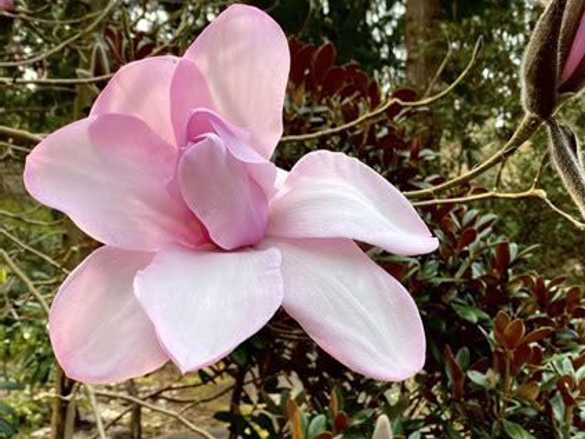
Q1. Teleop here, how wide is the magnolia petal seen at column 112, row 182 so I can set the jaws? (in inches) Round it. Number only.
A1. 2

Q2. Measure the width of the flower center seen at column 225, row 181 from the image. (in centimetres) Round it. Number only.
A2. 4

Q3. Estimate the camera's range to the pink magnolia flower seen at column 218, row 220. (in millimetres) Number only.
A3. 494

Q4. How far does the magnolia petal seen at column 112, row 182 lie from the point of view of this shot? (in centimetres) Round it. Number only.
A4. 50

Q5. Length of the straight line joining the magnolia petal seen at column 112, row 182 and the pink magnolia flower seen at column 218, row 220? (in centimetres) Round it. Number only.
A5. 5

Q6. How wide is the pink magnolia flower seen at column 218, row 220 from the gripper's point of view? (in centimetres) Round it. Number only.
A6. 18

